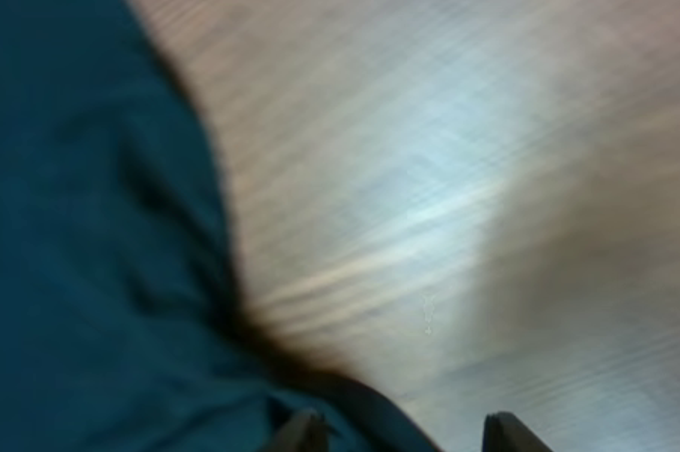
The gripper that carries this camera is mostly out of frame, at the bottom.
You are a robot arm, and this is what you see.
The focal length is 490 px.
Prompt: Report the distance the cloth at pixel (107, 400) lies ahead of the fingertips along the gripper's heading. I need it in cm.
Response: approximately 14.2 cm

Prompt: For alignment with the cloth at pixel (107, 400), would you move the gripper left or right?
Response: left

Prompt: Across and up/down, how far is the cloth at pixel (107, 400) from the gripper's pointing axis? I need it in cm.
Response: left: 16.7 cm and down: 11.5 cm

